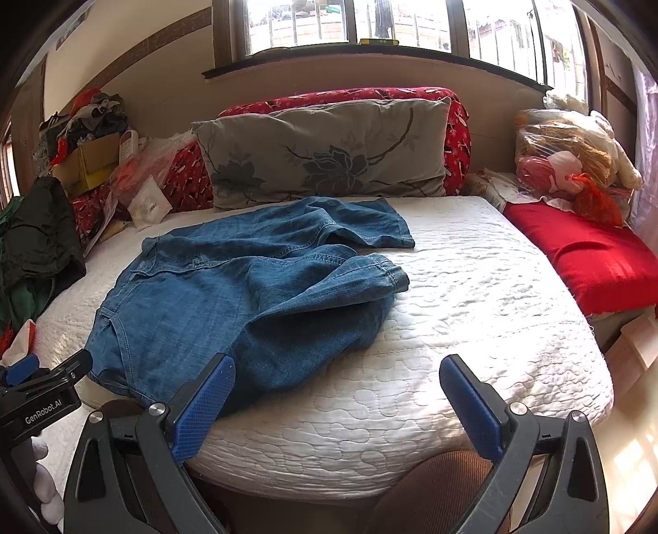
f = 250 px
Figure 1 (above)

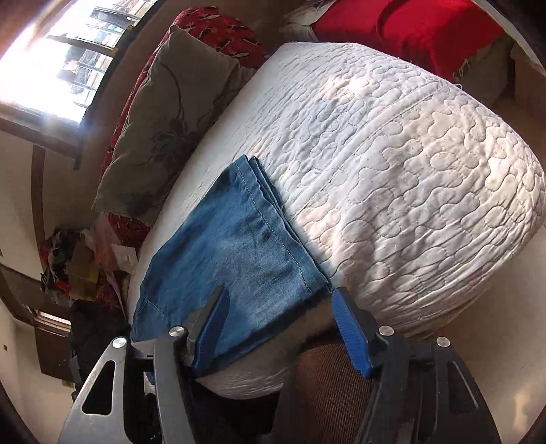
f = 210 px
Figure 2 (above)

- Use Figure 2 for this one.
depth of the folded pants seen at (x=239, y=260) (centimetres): 23
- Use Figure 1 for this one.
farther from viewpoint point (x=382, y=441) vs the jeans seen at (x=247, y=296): jeans seen at (x=247, y=296)
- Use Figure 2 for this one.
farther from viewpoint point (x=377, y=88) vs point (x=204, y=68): point (x=204, y=68)
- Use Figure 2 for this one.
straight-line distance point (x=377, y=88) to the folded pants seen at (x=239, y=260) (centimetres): 25
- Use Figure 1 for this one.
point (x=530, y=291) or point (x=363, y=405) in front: point (x=363, y=405)
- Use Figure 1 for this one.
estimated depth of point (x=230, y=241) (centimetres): 38
